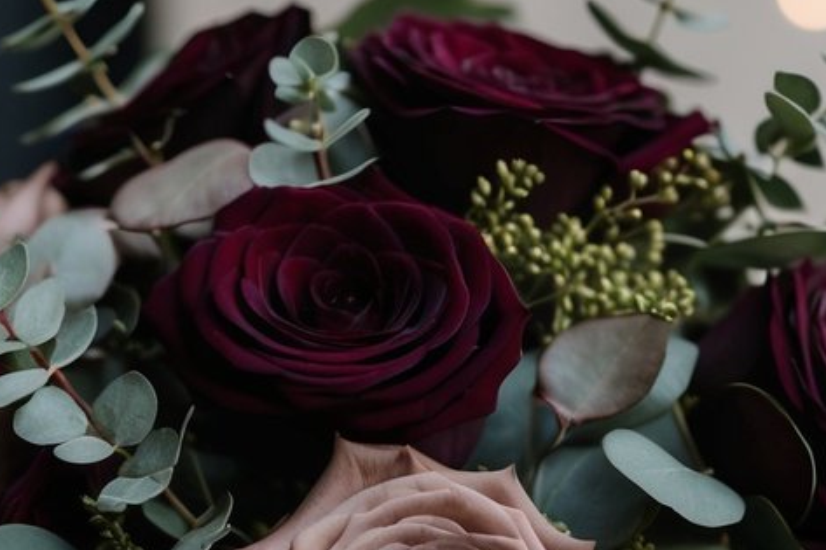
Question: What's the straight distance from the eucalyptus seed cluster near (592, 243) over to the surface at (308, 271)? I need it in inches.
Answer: 3.9

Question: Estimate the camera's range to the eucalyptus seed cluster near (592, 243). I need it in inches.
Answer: 22.2

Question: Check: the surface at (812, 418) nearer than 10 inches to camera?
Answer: no

